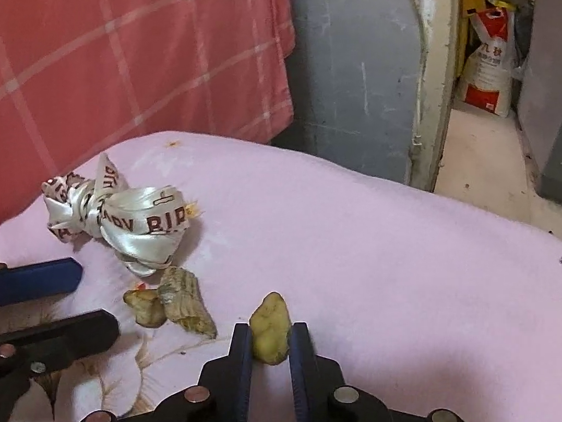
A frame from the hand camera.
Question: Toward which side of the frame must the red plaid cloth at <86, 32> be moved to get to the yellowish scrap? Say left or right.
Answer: right

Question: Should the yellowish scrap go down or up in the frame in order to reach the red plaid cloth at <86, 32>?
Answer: up

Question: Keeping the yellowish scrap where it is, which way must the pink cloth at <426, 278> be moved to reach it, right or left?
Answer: left

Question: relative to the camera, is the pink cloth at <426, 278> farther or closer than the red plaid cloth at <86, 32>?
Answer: closer

